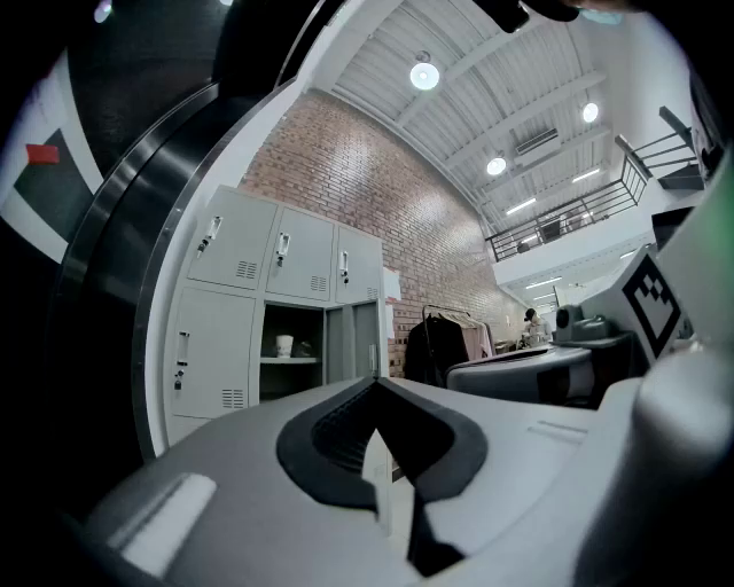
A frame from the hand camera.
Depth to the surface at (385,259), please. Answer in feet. 5.5 feet.
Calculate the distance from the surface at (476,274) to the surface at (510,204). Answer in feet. 12.9 feet.
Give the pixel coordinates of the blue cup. I don't see a blue cup.
